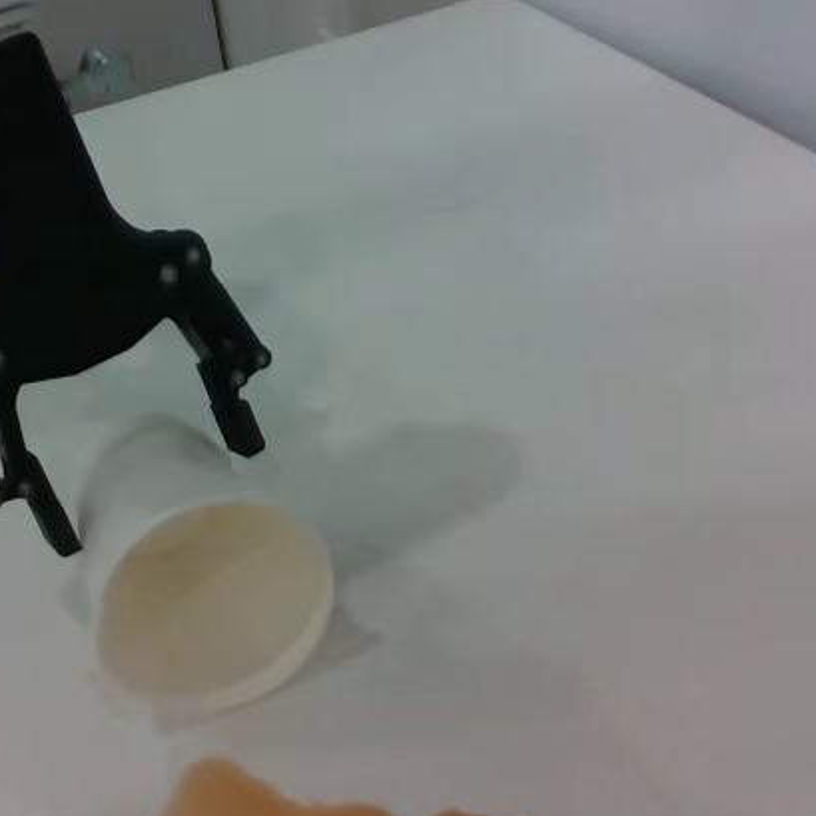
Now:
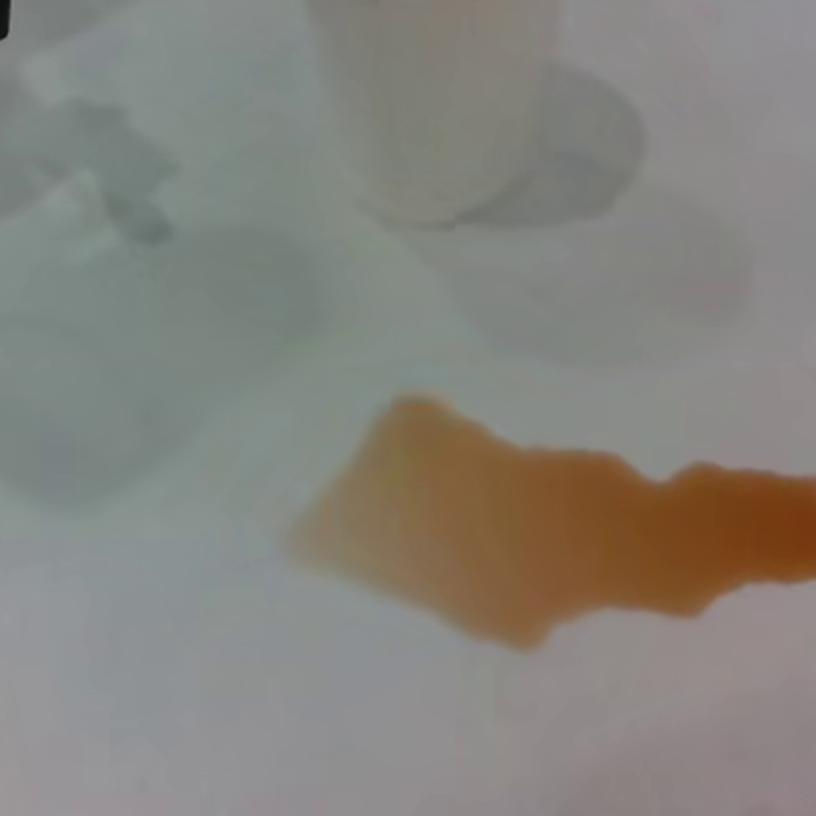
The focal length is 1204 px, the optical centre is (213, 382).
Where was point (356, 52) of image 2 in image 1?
[159, 470]
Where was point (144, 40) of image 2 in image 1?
hidden
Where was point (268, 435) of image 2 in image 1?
[98, 804]
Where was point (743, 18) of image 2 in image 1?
[500, 416]
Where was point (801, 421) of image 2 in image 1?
[546, 768]
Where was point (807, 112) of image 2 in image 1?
[550, 494]
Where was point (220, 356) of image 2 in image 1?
[60, 730]
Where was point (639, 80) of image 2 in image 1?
[417, 471]
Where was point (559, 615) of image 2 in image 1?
out of view
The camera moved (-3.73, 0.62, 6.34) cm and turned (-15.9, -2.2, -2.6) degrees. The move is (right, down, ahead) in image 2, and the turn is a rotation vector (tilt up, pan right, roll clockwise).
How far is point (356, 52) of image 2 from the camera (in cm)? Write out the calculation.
Same point in image 1: (159, 470)
Lens distortion: small
Corrected for the turn = (159, 470) rotated by (15.9, 2.2, 2.6) degrees = (209, 131)
Parallax in x = 209 - 356 = -147 px
Pixels from centre = 209 - 213 = -4 px
Depth = (focal length × move right - pixels from centre × move ahead) / parallax = (1204 × (-3.73) - (-4) × 6.34) / (-147) = (-4490.92 - (-25.36)) / (-147) = -4465.56 / (-147) = 30.4 cm
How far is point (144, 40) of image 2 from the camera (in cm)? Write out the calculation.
Same point in image 1: hidden, so can't triangulate
Estimated depth ≈ 42.9 cm
